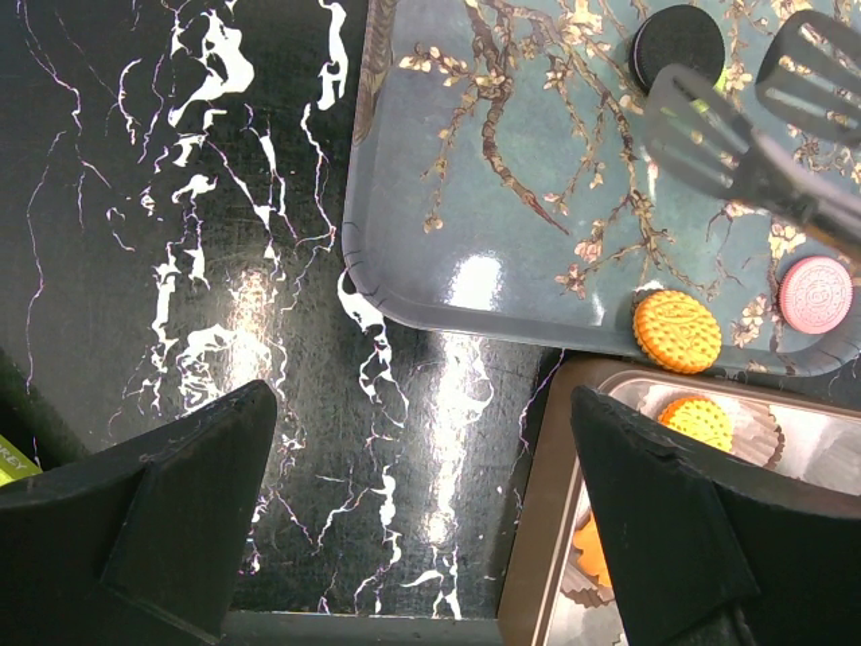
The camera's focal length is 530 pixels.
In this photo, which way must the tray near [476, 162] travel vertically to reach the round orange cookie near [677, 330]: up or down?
down

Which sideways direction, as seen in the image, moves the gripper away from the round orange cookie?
left

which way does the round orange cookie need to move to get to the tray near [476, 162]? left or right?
left

